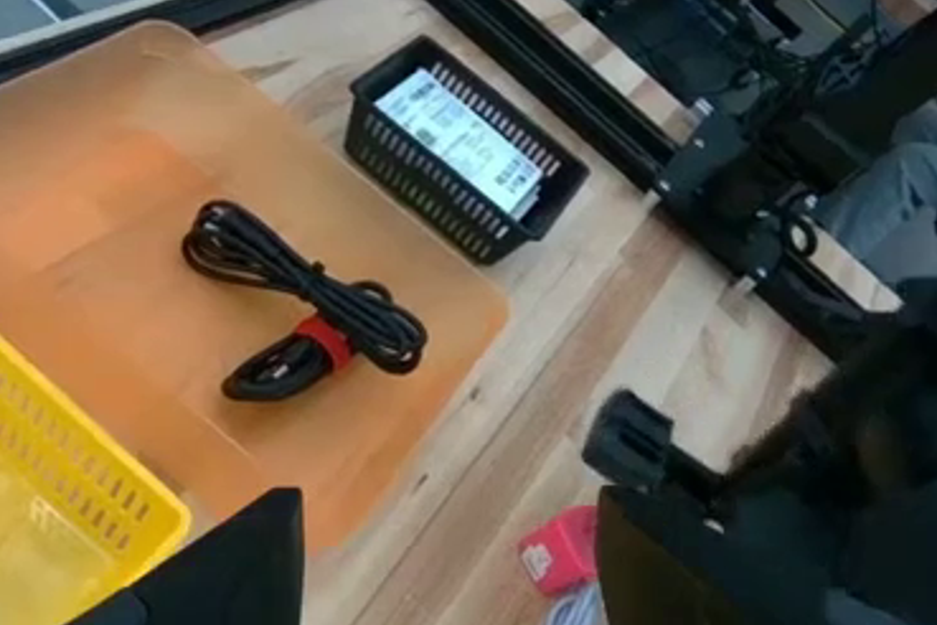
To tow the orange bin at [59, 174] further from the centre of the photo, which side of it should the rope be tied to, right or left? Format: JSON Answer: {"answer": "left"}
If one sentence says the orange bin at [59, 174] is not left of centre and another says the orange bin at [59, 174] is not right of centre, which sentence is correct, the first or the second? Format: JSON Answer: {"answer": "the second"}
